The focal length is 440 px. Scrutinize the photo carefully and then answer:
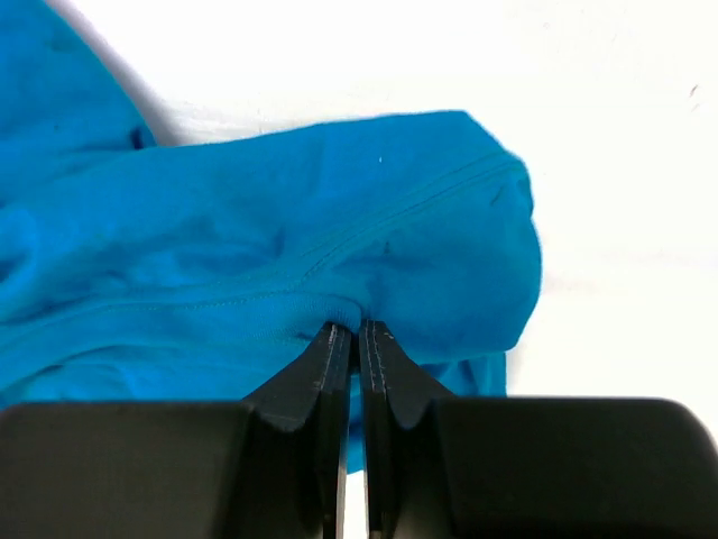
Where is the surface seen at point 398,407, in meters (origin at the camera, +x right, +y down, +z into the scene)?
(0.007, 0.023, 0.073)

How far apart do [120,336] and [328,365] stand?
0.11 meters

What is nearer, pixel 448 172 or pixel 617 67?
pixel 448 172

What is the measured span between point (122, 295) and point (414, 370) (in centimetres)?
12.7

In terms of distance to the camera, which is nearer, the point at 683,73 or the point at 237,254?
the point at 237,254

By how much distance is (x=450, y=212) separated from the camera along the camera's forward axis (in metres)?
0.16

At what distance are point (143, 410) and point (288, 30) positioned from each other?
0.21m

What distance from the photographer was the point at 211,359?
17.7cm

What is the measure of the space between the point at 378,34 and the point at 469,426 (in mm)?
211

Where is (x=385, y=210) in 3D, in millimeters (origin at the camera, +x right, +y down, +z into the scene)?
(11, -21, 164)

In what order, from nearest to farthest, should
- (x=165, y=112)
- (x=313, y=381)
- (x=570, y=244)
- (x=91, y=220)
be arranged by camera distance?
(x=313, y=381) < (x=91, y=220) < (x=165, y=112) < (x=570, y=244)

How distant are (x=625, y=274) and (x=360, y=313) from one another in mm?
171

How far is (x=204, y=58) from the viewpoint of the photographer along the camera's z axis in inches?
8.03

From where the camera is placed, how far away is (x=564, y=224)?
23.6 centimetres

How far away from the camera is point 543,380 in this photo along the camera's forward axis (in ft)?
0.86

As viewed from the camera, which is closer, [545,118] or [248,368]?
[248,368]

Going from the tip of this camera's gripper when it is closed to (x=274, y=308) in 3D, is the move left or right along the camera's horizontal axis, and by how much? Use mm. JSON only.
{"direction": "left", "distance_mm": 30}

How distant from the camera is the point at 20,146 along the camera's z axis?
175mm

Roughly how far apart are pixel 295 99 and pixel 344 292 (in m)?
0.10

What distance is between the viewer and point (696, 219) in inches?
9.41

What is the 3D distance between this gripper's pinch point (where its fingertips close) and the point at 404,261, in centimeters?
3.5

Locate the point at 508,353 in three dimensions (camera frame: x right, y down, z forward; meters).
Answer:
(0.089, 0.050, 0.256)

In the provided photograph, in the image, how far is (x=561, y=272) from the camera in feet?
0.80

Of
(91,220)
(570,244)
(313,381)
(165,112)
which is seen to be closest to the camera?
(313,381)

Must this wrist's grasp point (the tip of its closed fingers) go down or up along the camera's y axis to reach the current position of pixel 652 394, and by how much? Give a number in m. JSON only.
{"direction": "down", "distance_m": 0.058}

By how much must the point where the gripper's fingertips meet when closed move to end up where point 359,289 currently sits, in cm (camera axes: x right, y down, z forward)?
(0.2, -1.3, 1.6)

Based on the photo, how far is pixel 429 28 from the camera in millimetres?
206
